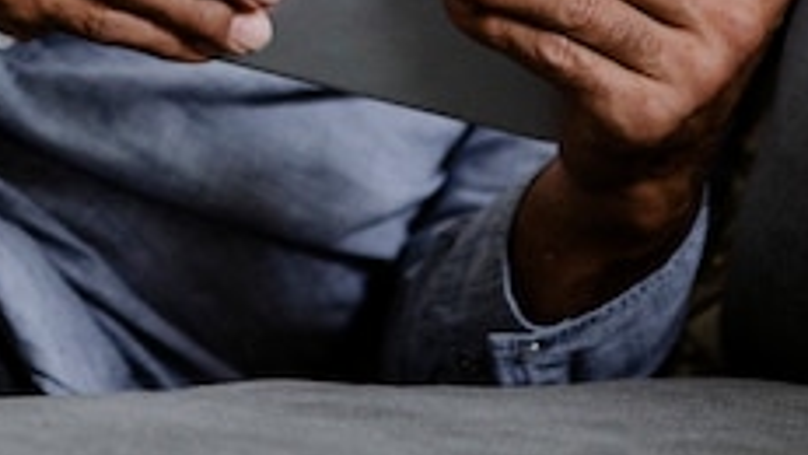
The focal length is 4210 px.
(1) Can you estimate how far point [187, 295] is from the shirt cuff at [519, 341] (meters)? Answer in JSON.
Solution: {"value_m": 0.168}
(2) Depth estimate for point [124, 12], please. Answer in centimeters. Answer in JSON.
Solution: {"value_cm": 146.1}
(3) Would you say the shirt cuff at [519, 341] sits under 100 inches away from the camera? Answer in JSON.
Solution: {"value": true}
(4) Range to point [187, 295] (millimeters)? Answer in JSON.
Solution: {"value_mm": 1667}
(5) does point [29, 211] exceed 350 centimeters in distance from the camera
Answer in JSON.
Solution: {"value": false}
